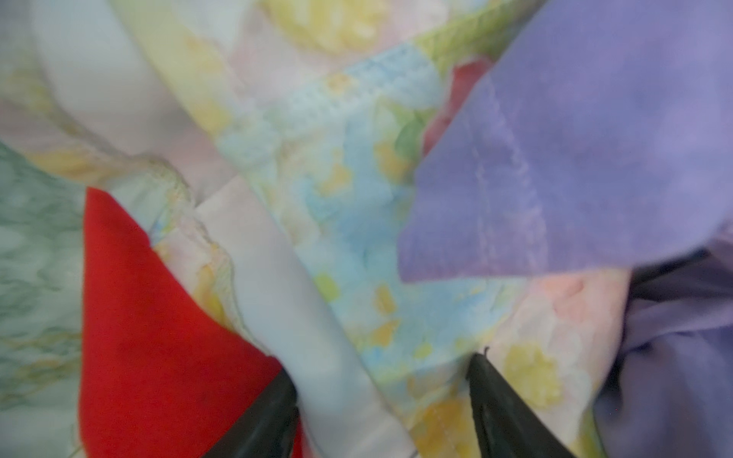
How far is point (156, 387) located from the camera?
8.1 centimetres

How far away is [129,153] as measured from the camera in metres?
0.07

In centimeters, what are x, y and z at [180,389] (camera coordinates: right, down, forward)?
(-6.7, 5.1, 8.3)

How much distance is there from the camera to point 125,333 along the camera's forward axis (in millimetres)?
79

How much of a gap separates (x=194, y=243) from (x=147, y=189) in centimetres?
1.9

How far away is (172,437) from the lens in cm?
8.1

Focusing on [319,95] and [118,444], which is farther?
[118,444]

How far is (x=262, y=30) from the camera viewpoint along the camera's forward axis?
4.4 centimetres

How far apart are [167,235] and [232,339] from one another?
1.53 inches

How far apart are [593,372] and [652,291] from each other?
0.04 m

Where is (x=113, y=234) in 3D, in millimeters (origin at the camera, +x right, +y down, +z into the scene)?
(-84, 4, 79)

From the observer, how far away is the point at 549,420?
0.310ft

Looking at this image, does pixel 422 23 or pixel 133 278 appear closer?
pixel 422 23

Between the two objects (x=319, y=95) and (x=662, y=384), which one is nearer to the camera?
(x=319, y=95)

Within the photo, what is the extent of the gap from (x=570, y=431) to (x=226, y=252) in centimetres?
13.7

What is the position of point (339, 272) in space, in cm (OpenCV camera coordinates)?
(-1.1, 1.2, 6.3)

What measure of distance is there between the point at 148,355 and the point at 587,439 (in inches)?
6.35

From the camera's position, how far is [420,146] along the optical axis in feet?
0.19

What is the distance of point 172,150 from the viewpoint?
7.0cm

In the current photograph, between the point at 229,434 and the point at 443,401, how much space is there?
0.07 metres

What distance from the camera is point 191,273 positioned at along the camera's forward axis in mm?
81
